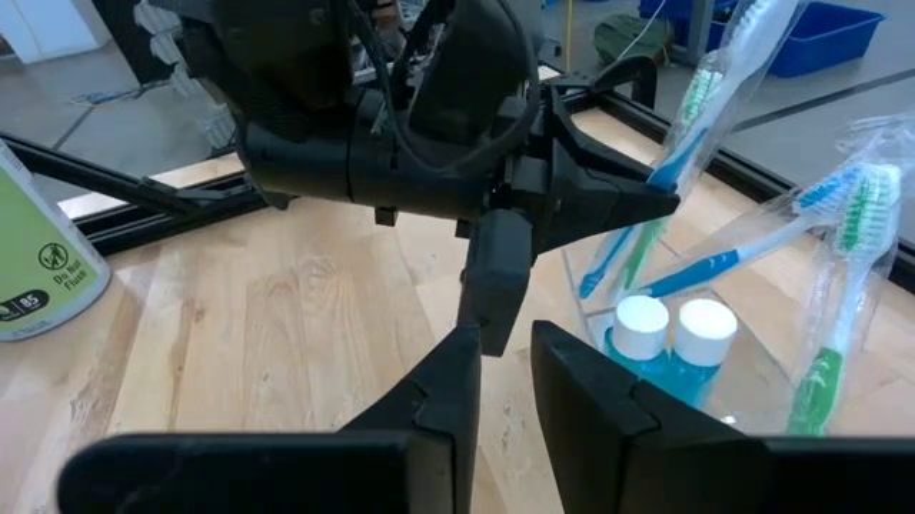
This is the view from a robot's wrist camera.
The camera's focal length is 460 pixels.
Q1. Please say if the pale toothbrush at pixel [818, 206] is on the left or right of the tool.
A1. Right.

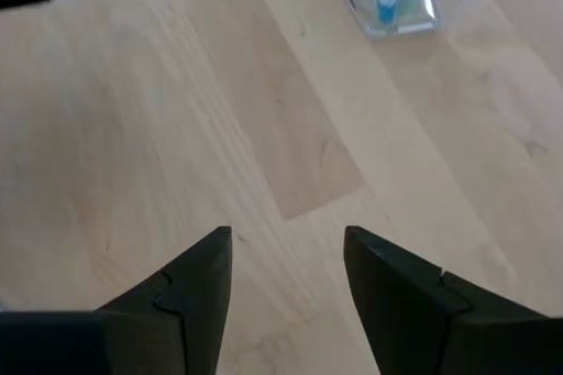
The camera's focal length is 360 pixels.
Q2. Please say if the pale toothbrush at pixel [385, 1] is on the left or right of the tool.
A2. Right.

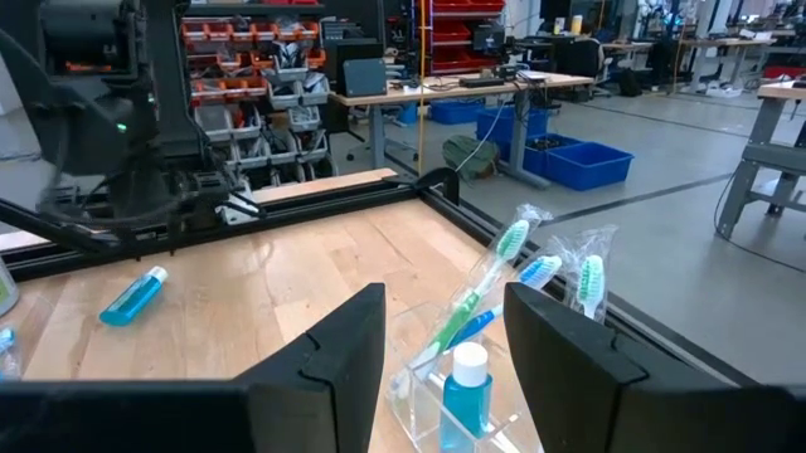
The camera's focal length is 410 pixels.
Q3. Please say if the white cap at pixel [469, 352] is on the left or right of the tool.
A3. Right.

